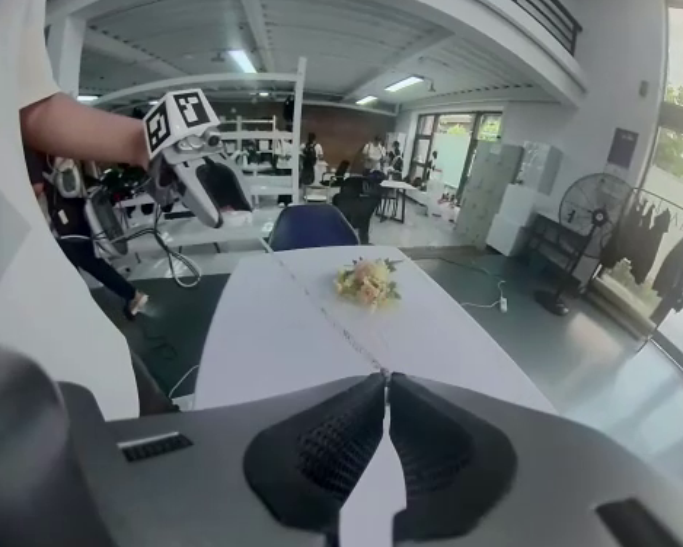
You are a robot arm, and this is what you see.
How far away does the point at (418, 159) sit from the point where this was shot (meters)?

5.07

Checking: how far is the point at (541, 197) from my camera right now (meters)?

2.10

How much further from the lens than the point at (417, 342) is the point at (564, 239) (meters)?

1.44

